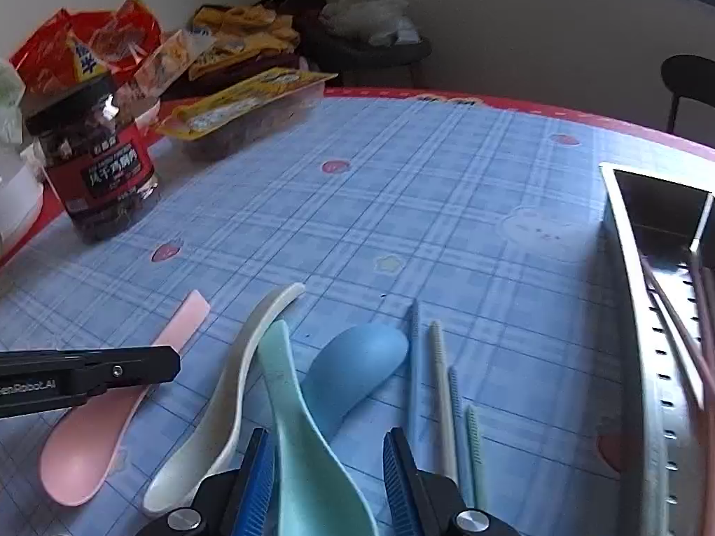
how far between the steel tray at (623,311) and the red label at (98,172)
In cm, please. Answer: 39.3 centimeters
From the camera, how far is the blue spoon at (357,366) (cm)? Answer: 19.2 centimeters
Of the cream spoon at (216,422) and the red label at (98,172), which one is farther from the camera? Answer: the red label
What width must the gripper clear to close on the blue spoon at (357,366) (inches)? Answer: 1.2 inches
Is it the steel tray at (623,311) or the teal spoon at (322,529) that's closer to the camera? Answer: the teal spoon
